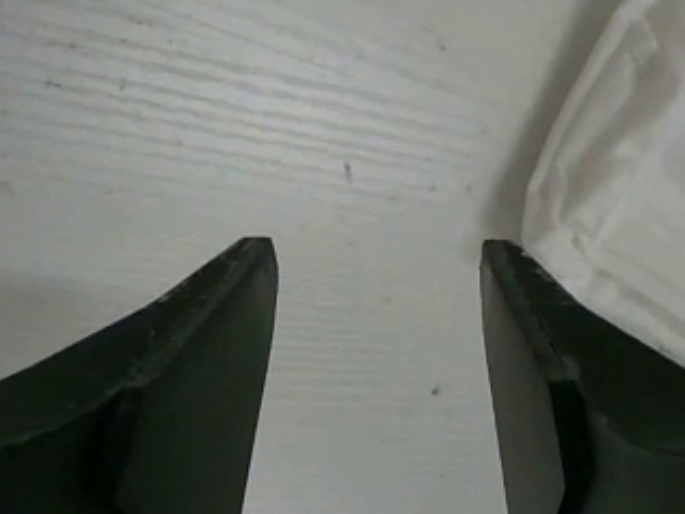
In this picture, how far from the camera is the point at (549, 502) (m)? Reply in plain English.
The range from the camera to the point at (549, 502) is 0.091 m.
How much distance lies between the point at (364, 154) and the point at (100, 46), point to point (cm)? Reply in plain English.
The distance separating the point at (364, 154) and the point at (100, 46) is roughly 7.8 cm.
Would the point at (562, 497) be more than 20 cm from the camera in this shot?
Nope.
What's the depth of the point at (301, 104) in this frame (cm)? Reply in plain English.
The point at (301, 104) appears at a camera distance of 23.1 cm.
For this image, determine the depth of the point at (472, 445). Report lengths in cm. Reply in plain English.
The depth of the point at (472, 445) is 26.9 cm.
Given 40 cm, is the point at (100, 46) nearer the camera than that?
Yep.
